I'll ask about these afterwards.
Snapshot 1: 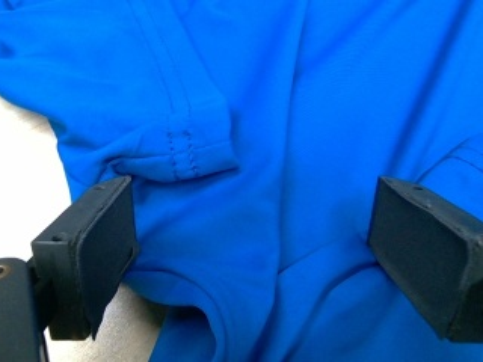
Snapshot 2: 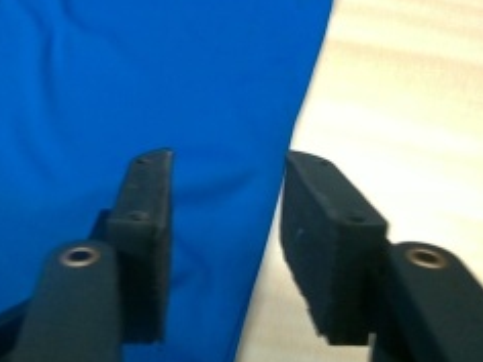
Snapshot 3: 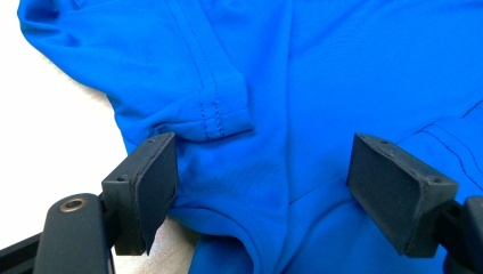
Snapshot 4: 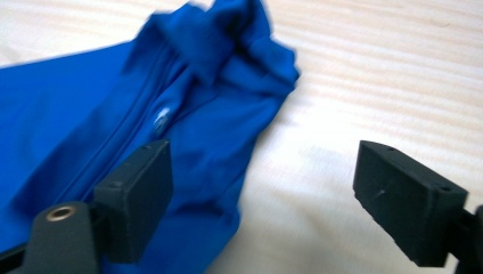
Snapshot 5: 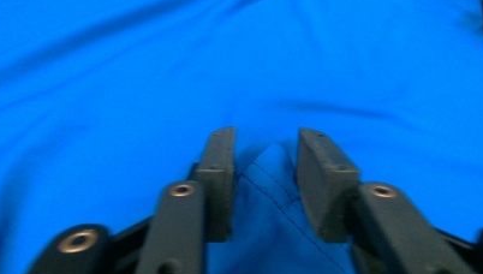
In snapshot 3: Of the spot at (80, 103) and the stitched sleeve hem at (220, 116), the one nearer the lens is the stitched sleeve hem at (220, 116).
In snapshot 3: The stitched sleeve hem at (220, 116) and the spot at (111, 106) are 7.6 cm apart.
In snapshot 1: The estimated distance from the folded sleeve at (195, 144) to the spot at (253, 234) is 3.8 cm.
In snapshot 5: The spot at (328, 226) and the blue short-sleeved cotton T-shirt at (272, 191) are 2.3 cm apart.
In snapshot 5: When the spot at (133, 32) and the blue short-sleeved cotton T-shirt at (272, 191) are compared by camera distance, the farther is the spot at (133, 32).
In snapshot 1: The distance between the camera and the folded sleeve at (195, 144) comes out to 11.5 cm.
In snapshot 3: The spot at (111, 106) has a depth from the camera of 14.3 cm.
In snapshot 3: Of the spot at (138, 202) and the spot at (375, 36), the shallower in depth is the spot at (138, 202).
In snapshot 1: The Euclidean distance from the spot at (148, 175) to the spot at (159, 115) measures 2.2 cm.
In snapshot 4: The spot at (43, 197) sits 9.7 cm from the camera.
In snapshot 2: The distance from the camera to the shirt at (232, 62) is 20.8 cm.
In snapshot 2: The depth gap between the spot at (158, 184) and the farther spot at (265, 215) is 8.6 cm.
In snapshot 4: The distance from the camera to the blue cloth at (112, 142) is 10.9 cm.
